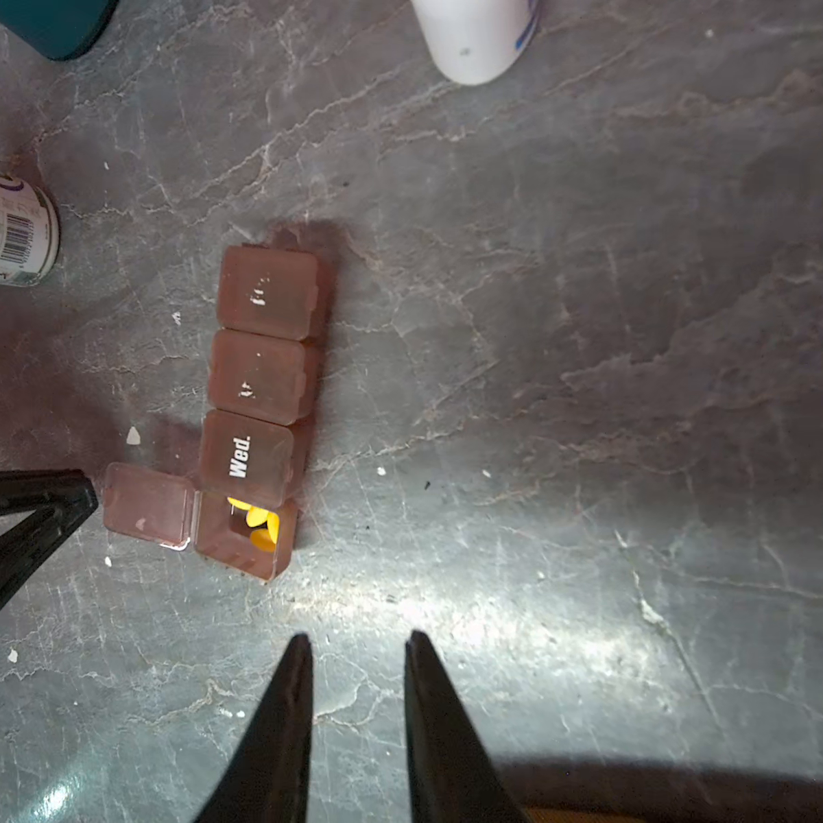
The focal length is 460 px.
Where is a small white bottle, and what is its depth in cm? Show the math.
Position in the image: (476, 32)
Endpoints: (426, 42), (528, 42)
Apparent size = 528 - 426 = 102 px
True size ≈ 3.1 cm
Depth = focal length * true size / apparent size = 460 * 3.1 / 102 = 14.0 cm
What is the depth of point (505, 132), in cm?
15.2
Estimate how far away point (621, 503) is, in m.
0.145
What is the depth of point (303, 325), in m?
0.160
